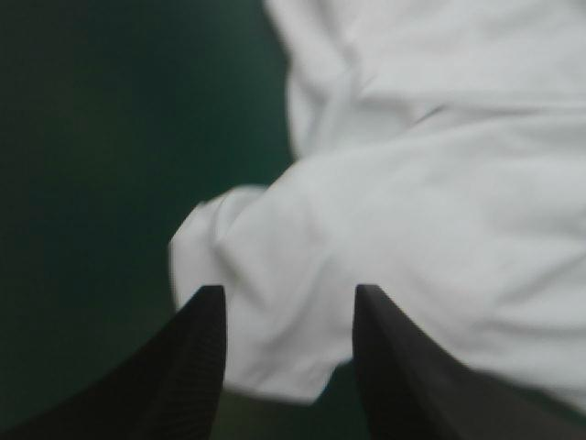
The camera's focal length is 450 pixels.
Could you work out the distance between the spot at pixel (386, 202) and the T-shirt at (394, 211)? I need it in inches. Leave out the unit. 0.3
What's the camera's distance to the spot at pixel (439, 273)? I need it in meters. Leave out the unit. 0.255
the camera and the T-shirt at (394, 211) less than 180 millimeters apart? No.
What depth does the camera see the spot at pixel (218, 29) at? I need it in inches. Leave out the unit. 11.3
